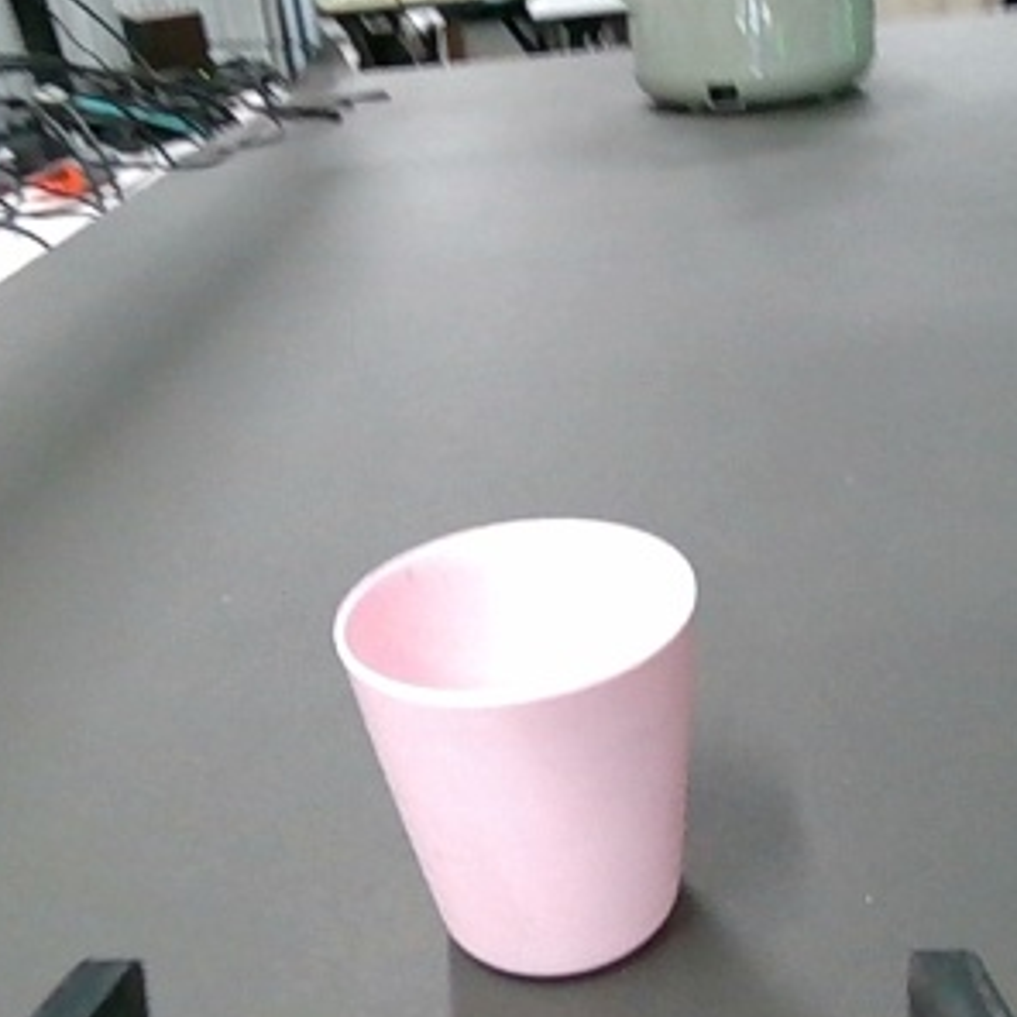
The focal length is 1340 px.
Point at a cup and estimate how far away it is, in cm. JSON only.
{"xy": [517, 654], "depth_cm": 31.8}
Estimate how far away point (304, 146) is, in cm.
137.2
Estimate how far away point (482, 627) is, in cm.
31.5
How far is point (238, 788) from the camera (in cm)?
37.1
